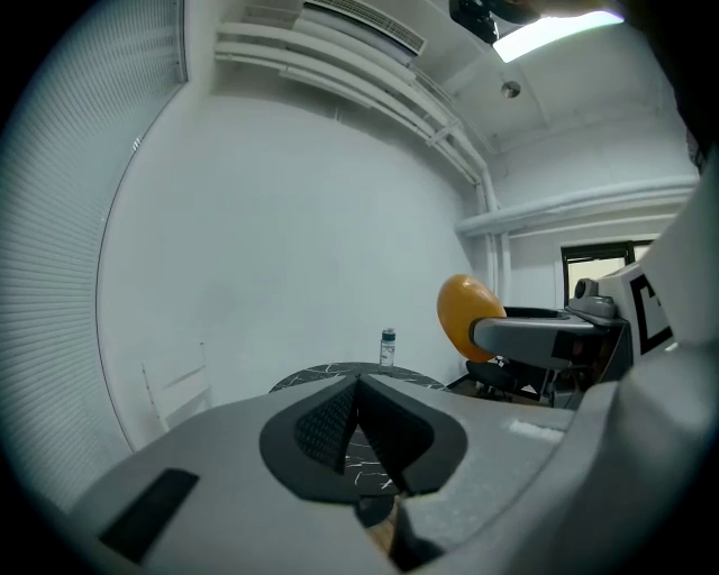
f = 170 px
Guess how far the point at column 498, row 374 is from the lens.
1.28 m.
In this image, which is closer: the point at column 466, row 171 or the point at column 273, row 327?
The point at column 273, row 327.
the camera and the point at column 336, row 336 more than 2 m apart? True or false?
False.
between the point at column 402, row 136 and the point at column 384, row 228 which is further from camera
The point at column 402, row 136.
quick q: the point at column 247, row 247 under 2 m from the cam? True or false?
True.
